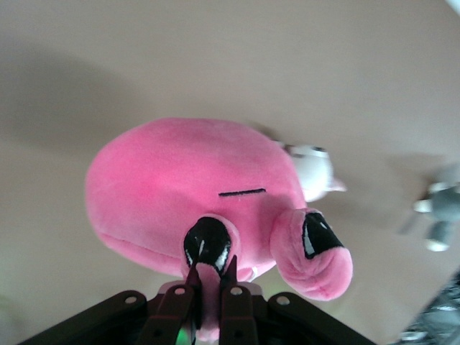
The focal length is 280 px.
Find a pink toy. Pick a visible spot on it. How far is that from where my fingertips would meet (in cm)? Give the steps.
Where the fingertips would meet: pixel (214, 280), depth ≈ 16.4 cm
Pink toy: pixel (184, 190), depth ≈ 16.9 cm
Ahead = object depth - fingertip depth = 16.9 - 16.4 = 0.5 cm
Right of the fingertips ≈ -1.9 cm
Down from the fingertips ≈ -5.3 cm
Distance = √(ahead² + right² + down²) = √(0.5² + (-1.9)² + (-5.3)²) = 5.7 cm
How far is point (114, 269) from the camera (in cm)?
65.6
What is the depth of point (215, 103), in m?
0.55
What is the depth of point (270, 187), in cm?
17.9
